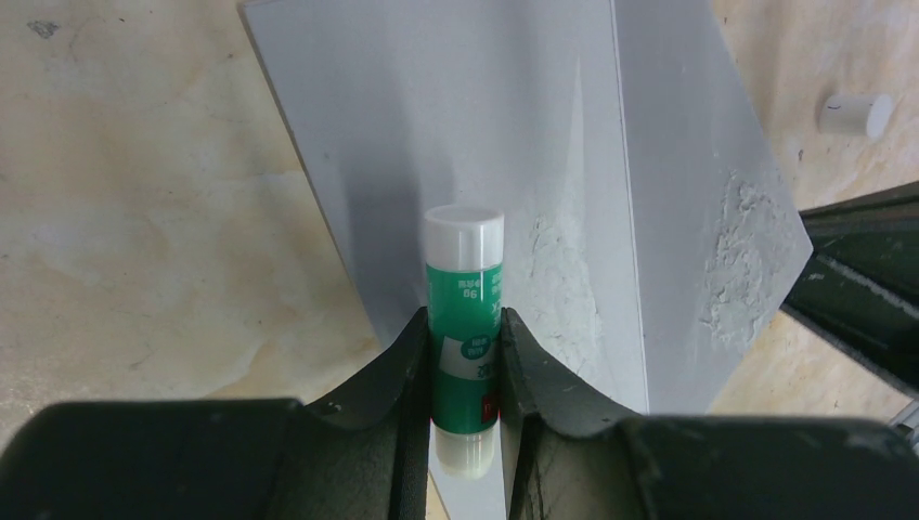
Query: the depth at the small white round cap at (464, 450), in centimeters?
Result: 12.9 centimeters
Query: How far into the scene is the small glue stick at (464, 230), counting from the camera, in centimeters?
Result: 10.7 centimeters
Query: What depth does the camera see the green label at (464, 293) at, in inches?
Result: 4.4 inches
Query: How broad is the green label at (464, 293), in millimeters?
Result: 16 millimeters
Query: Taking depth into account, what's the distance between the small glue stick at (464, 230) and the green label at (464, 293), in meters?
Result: 0.015 meters
